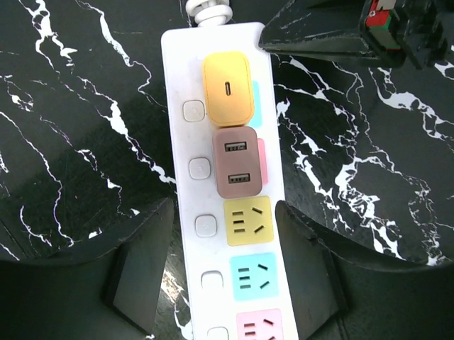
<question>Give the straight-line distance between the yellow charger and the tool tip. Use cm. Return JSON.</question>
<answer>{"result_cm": 7.2}</answer>
